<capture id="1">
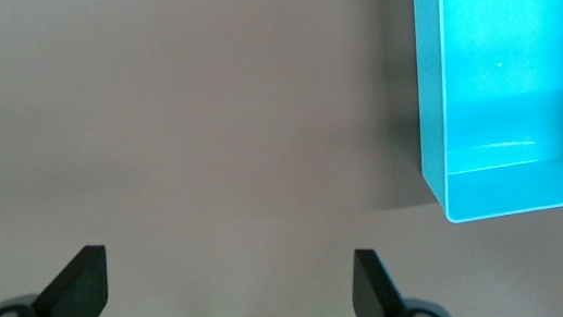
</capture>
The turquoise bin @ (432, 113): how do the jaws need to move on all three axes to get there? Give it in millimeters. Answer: Reaching the turquoise bin @ (432, 113) means the fingers travel 232 mm right, 3 mm up and 372 mm forward.
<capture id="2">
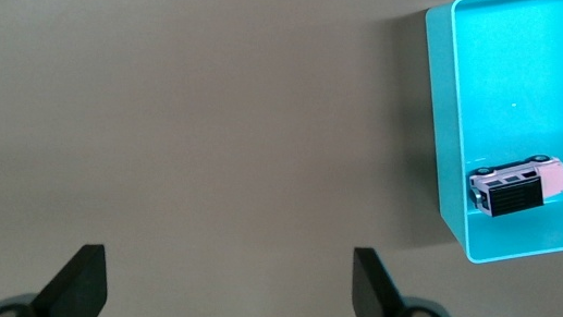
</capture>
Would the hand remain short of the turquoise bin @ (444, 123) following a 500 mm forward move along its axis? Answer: No.
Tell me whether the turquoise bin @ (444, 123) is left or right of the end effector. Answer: The turquoise bin @ (444, 123) lies to the gripper's right.
